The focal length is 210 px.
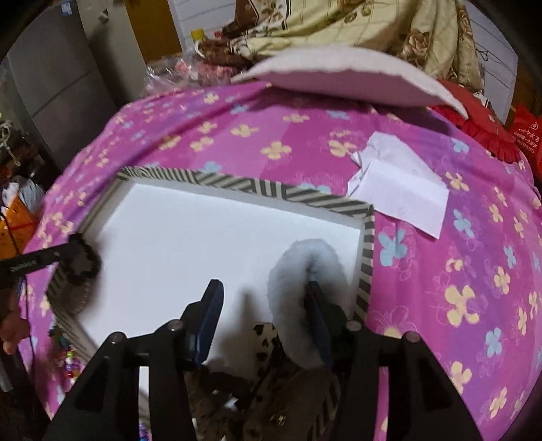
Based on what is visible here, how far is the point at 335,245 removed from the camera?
0.18 metres

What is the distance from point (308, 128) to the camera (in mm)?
297

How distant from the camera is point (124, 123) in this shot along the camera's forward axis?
481mm

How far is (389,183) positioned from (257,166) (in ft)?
0.53

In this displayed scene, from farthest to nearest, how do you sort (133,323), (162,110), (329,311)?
(162,110), (133,323), (329,311)

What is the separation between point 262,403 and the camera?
3.97 inches

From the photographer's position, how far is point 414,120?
0.27 metres

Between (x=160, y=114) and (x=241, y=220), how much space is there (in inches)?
19.03

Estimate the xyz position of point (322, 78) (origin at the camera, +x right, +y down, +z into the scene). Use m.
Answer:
(0.102, -0.256, 0.265)

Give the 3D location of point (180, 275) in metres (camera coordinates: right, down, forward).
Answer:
(-0.077, 0.042, 0.183)

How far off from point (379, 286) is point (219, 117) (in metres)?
0.39

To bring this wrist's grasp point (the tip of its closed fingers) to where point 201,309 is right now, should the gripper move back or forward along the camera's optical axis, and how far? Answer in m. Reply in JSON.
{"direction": "back", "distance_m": 0.045}

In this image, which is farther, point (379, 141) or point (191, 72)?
point (191, 72)

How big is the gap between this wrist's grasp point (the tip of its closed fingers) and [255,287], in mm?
41

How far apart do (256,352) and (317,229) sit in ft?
0.39

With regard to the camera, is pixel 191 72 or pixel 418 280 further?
pixel 191 72

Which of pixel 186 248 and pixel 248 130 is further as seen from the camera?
pixel 248 130

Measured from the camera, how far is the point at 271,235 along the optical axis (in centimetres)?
19.3

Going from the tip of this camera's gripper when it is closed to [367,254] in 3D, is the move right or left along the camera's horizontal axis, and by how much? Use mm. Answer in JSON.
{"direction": "right", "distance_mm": 77}

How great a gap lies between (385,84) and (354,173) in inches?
7.74

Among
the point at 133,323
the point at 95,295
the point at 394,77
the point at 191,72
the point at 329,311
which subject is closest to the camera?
the point at 329,311

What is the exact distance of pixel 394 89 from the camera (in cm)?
23.6

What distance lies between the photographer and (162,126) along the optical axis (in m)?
0.41

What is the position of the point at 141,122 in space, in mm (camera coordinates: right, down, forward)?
(-344, -314, 462)

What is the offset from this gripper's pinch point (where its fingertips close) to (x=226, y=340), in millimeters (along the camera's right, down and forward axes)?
(-29, 49, 18)

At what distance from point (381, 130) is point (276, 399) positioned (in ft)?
1.18

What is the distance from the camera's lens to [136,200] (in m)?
0.26
